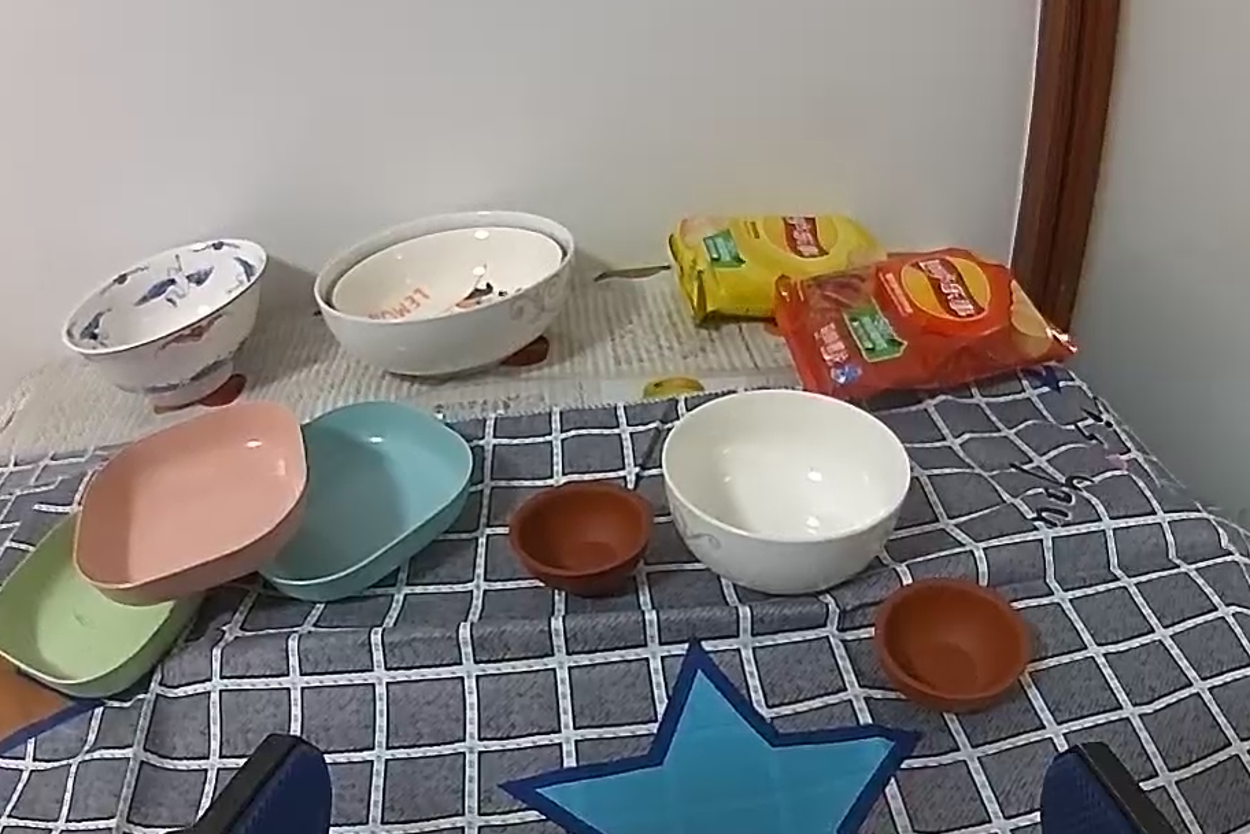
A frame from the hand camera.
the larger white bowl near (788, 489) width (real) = 11.8 cm
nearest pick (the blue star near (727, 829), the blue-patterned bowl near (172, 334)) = the blue star
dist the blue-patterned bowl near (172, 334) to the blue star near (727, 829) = 48.7 cm
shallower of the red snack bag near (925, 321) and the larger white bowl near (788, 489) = the larger white bowl
